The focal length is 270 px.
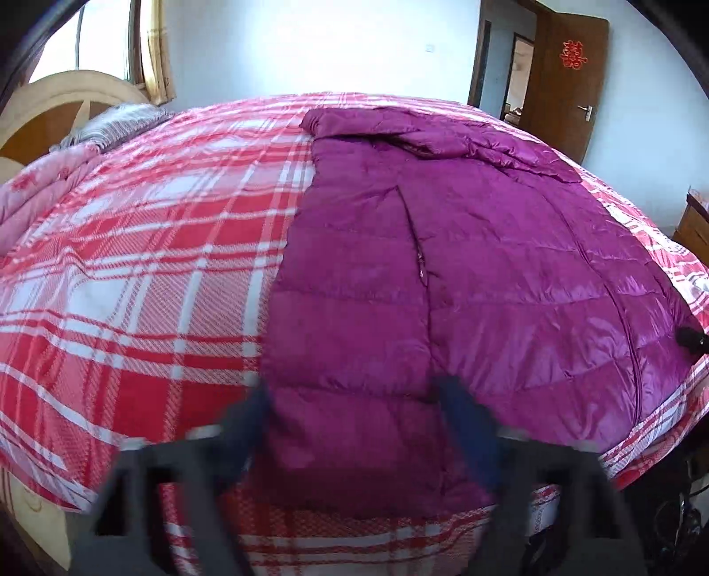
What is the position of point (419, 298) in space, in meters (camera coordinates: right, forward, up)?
(0.029, 0.124, 0.002)

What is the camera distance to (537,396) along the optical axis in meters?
0.098

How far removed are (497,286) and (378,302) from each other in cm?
6.6

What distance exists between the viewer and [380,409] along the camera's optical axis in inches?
3.78

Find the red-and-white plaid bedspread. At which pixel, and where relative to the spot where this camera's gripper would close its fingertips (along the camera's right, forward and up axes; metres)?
(133,266), offset (-0.161, 0.015, 0.062)

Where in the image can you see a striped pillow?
(115, 124)

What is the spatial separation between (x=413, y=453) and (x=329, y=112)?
409 millimetres

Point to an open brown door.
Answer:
[571,79]

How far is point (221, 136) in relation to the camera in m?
0.362

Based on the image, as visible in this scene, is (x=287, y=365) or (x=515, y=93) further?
(x=515, y=93)

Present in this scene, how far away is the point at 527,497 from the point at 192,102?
8.734ft

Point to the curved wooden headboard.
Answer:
(53,106)

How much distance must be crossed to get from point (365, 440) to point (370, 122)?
331 millimetres

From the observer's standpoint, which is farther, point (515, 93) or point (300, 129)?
point (515, 93)

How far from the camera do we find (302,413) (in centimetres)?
9.3

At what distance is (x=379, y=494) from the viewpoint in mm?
79

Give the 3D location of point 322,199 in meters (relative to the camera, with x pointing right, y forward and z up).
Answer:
(-0.023, 0.172, 0.070)

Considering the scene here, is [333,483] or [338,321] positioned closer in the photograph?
[333,483]

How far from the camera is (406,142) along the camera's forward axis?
25.6 cm

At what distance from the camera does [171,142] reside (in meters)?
0.381

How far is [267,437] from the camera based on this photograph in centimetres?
8.9
